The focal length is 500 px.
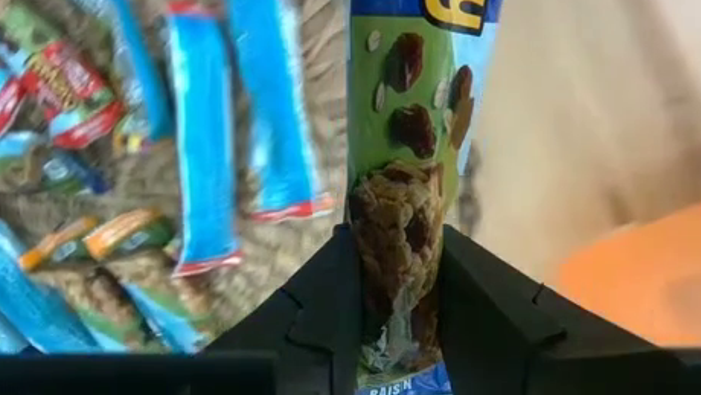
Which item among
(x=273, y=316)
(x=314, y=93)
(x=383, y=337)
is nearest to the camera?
(x=273, y=316)

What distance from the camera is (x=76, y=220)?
272 mm

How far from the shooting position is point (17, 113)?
0.806 feet

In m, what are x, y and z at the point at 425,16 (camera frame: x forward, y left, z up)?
(0.077, -0.012, 0.029)

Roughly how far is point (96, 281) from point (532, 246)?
22.5 cm

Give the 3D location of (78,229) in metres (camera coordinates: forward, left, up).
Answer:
(0.261, 0.142, -0.016)

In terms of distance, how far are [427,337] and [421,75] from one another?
0.159 ft

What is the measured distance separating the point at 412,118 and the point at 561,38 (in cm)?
18.7

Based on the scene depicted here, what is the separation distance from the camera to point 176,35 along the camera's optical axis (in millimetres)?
221

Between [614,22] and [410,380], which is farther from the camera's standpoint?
[614,22]

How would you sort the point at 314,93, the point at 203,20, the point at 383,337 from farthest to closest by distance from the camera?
the point at 314,93 → the point at 203,20 → the point at 383,337

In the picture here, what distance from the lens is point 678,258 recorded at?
25.0 centimetres

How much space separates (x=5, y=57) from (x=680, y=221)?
0.345 metres

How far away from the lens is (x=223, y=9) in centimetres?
22.6

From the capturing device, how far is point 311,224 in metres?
0.262

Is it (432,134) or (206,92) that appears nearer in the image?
(432,134)

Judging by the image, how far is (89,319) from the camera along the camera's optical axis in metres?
0.257

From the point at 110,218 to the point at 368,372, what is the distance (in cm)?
21.9

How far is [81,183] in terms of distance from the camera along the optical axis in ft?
0.850

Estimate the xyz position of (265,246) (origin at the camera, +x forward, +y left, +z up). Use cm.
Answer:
(26.8, 4.5, -2.6)

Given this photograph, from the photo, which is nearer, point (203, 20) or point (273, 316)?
point (273, 316)

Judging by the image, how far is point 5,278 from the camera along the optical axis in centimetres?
26.3

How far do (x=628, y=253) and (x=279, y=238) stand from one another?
0.592 feet
